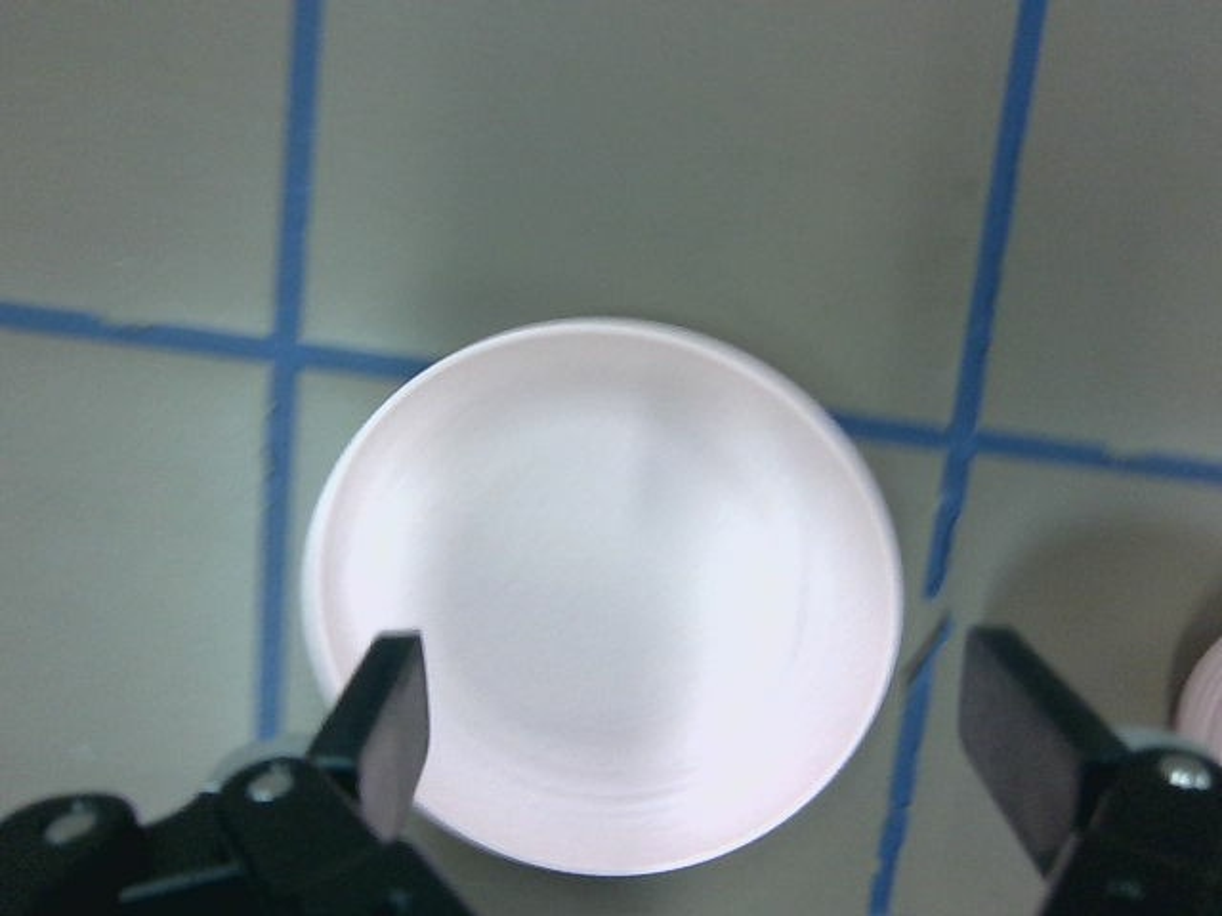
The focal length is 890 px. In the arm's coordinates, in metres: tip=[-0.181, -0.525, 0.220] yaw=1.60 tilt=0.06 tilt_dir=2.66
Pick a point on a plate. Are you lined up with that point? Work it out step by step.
Plate: pixel (631, 539)
Where the gripper would land: (653, 472)
Gap right in the image ≈ -0.009 m
Gap up in the image ≈ -0.028 m
Image right, in the arm's axes = (cos(yaw), sin(yaw)) = (cos(1.60), sin(1.60)) = (-0.029, 1.000)
Image up, in the arm's axes = (-sin(yaw), cos(yaw)) = (-1.000, -0.029)
Move = gap right × image right + gap up × image up = -0.009 × (-0.029, 1.000) + (-0.028) × (-1.000, -0.029) = (0.028, -0.008) m
New position = tip + move = (-0.181, -0.525) + (0.028, -0.008) = (-0.153, -0.533) m
Length of the move = √(0.028² + (-0.008)²) = 0.029 m
Lined up (within 0.02 m)? 0.029 ≥ 0.02, so no
